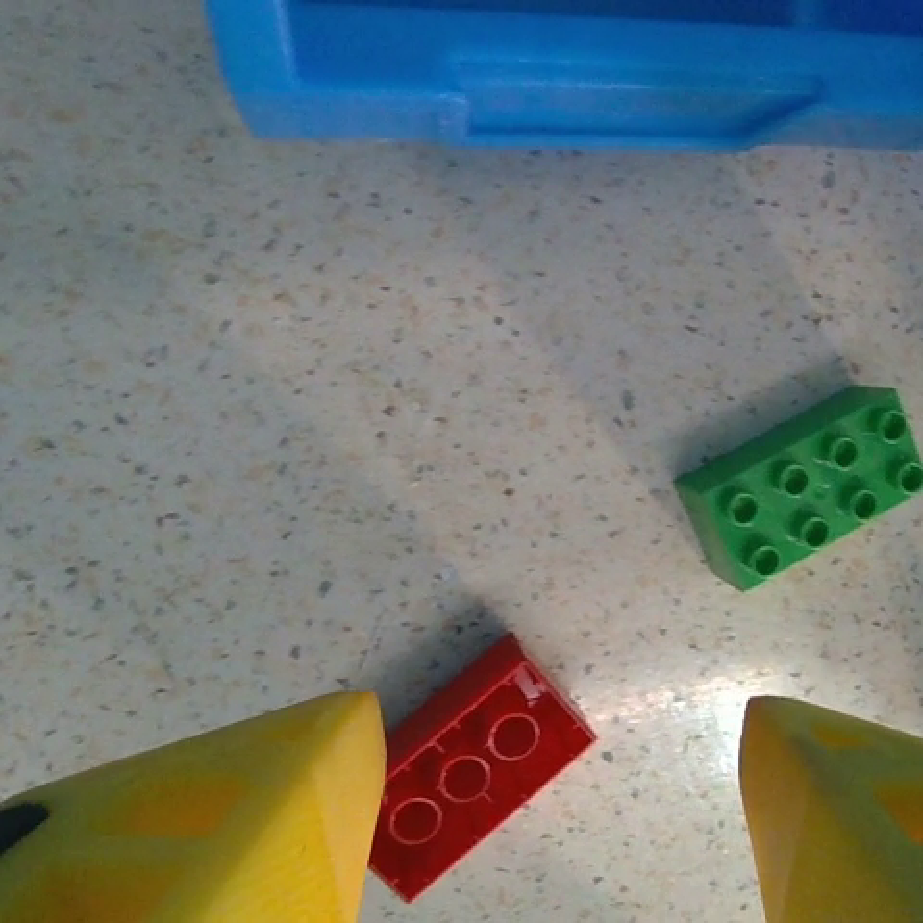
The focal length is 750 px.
If the eight-stud green brick at [804, 481] is nudged a bit to the left in the camera view, does the horizontal gap between it and the red brick at [479, 762] shrink? Answer: yes
If the photo is trimmed a little at a time from the bottom, which of the eight-stud green brick at [804, 481] or the red brick at [479, 762] gets cut off first? Answer: the red brick
Which way in the image should the eight-stud green brick at [804, 481] be dragged so it ends up nearer the red brick at [479, 762], right or left? Answer: left
